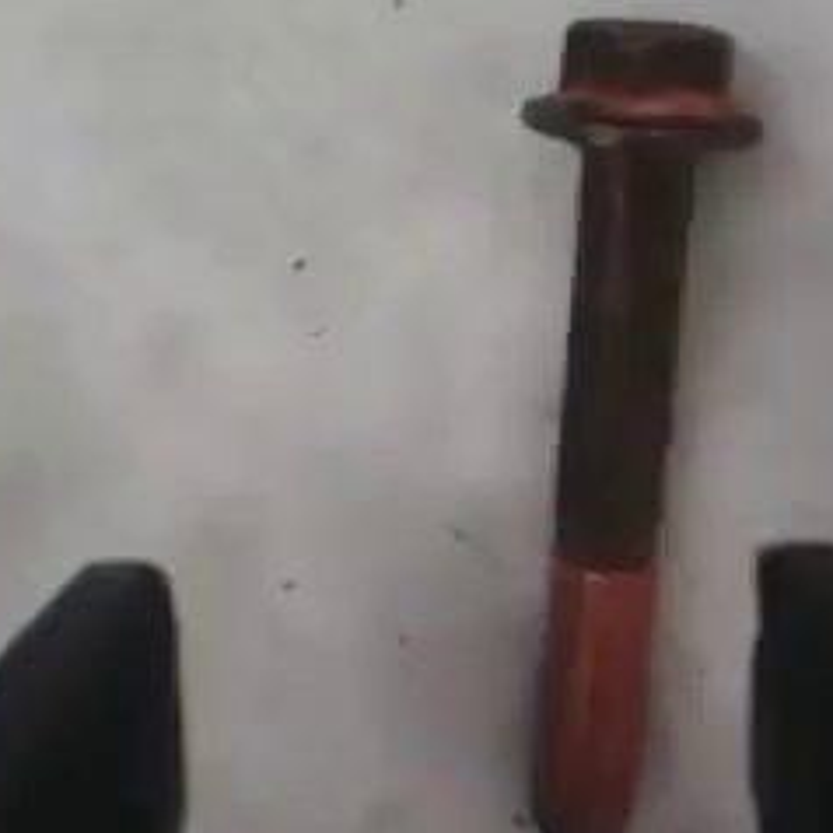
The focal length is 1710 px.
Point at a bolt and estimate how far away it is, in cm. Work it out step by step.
Pixel: (624, 435)
Edges: (643, 22), (647, 771)
Span in pixels = sqrt((647 - 643)^2 + (771 - 22)^2) = 749 px
Real span ≈ 7.1 cm
Depth = focal length * real span / span in pixels = 1710 * 7.1 / 749 = 16.2 cm
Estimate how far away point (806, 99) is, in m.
0.158
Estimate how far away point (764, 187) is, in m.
0.159
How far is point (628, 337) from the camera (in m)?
0.151
